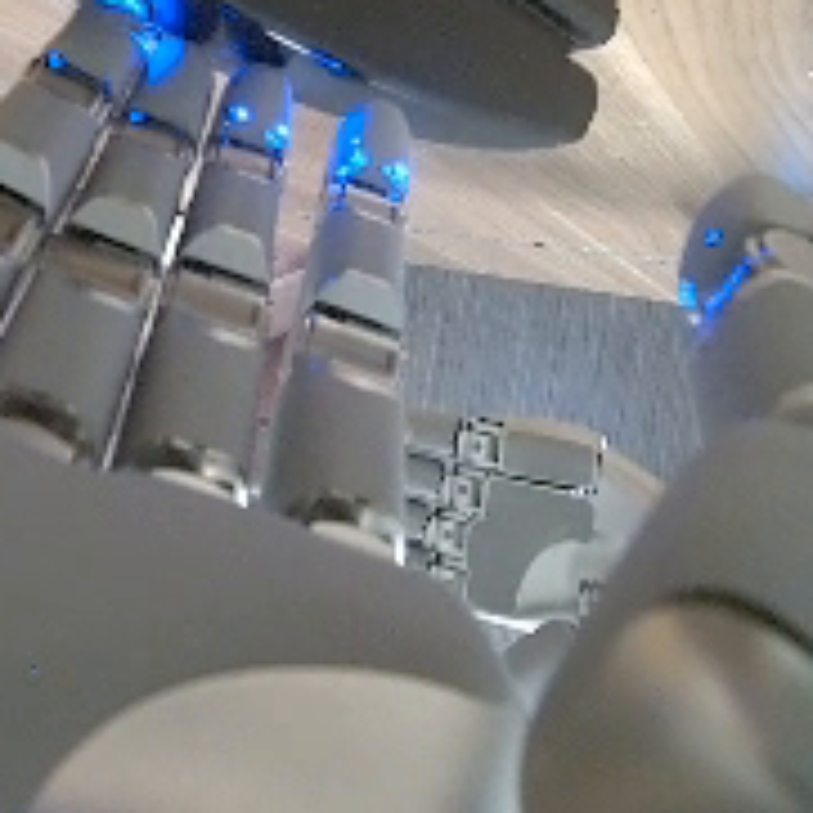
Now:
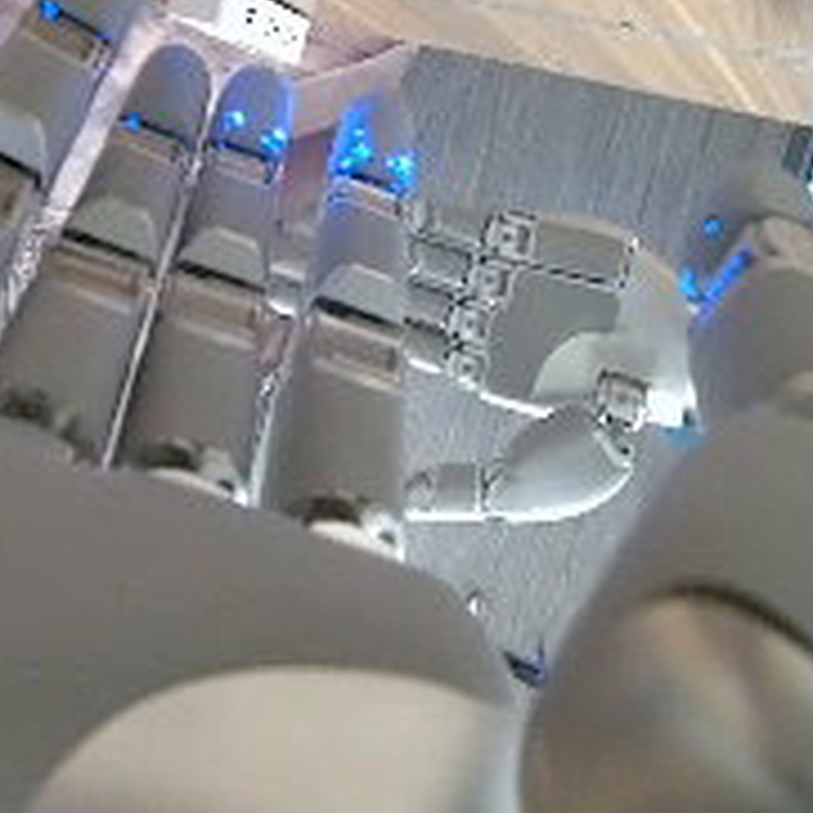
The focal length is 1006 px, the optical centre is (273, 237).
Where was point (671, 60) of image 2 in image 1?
[587, 267]
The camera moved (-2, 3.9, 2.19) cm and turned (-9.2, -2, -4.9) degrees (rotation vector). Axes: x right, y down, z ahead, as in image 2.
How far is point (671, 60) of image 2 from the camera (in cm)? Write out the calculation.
Match in image 1: (587, 267)
Lens distortion: small, but non-square pixels can throw off triangulation
Depth ≈ 71.8 cm
